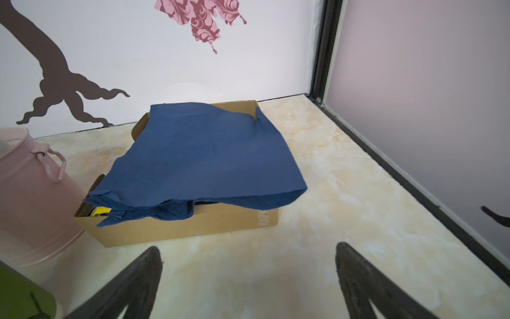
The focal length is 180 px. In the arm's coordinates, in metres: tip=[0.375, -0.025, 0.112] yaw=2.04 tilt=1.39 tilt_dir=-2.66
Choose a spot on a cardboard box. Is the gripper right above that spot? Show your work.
Cardboard box: pixel (215, 218)
Spot straight below the gripper: (259, 315)
Error right in the picture ≈ -0.043 m
Error up in the picture ≈ 0.069 m
Picture right, in the arm's axes = (cos(yaw), sin(yaw)) = (cos(2.04), sin(2.04)) = (-0.452, 0.892)
Picture up, in the arm's axes = (-sin(yaw), cos(yaw)) = (-0.892, -0.452)
Move = error right * picture right + error up * picture up = -0.043 * (-0.452, 0.892) + 0.069 * (-0.892, -0.452) = (-0.042, -0.070) m
Goal = tip + move = (0.375, -0.025) + (-0.042, -0.070) = (0.333, -0.095) m
Length of the move = sqrt((-0.042)^2 + (-0.070)^2) = 0.082 m
Lined up (within 0.02 m)? 0.082 >= 0.02, so no
